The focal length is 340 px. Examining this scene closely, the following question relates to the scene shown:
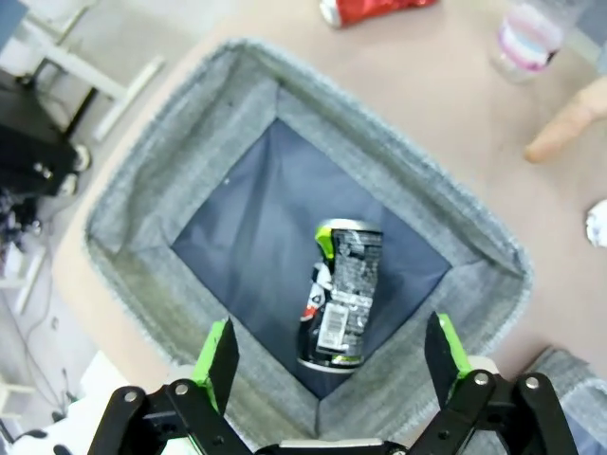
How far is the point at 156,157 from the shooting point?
0.26m

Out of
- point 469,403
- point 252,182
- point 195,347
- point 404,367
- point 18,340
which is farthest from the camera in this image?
point 18,340

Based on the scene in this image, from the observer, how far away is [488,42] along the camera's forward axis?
0.27 meters

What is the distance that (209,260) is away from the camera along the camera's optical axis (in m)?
0.31

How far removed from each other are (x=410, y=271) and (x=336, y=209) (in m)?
0.08

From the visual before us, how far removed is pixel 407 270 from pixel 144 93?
4.600 ft

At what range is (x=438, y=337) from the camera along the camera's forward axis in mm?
117

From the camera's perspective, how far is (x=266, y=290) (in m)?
0.29

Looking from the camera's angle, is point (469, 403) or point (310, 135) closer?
point (469, 403)

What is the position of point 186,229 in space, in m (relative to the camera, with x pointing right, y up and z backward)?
(-0.113, 0.003, -0.316)

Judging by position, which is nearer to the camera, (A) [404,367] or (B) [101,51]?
(A) [404,367]

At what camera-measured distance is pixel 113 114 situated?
1.26 metres

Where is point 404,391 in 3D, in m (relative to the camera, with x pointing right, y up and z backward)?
(0.069, -0.110, -0.218)

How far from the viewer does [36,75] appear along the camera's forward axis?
1443 millimetres

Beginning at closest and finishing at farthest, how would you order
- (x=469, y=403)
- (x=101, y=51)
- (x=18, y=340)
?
(x=469, y=403) → (x=101, y=51) → (x=18, y=340)

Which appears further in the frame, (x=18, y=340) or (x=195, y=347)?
(x=18, y=340)

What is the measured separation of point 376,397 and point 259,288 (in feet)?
0.44

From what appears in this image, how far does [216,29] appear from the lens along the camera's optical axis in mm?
329

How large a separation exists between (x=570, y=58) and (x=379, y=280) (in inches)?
12.33

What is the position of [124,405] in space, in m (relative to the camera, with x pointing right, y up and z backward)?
(-0.051, -0.049, -0.080)

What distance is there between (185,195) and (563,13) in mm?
361

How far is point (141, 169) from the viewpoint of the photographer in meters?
0.26

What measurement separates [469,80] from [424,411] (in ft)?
0.91
